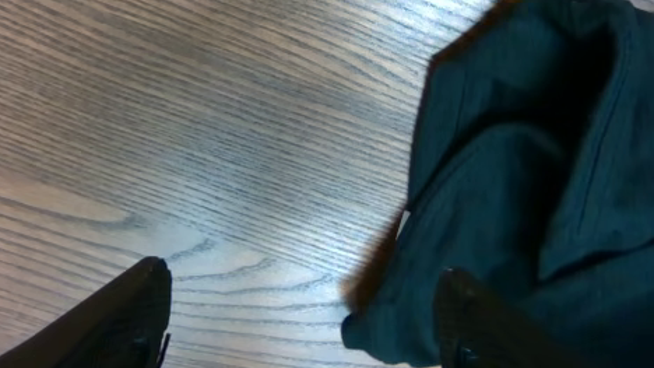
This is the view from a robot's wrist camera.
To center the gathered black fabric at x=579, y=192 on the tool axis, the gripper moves 4.4 in right and 1.4 in down.
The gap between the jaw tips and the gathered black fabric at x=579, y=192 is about 5.7 in.
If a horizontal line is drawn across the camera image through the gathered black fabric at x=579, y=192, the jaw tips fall below it.
